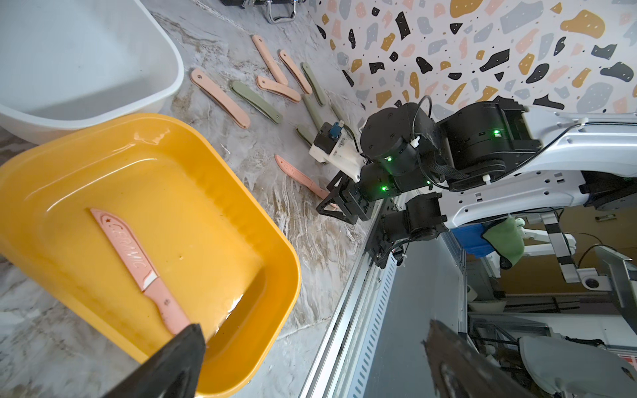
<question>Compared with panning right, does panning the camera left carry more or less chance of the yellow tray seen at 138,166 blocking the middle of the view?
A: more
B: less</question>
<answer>A</answer>
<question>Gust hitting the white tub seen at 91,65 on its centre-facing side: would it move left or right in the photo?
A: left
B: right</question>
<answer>A</answer>
